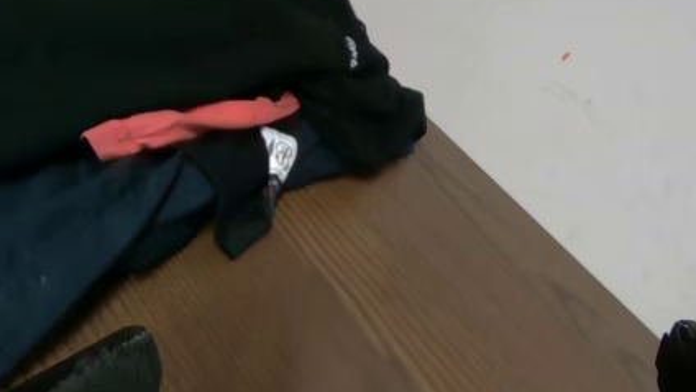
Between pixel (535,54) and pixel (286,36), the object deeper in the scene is pixel (535,54).
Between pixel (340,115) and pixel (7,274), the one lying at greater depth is pixel (340,115).
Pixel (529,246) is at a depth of 56 cm.
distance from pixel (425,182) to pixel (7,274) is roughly 39 cm
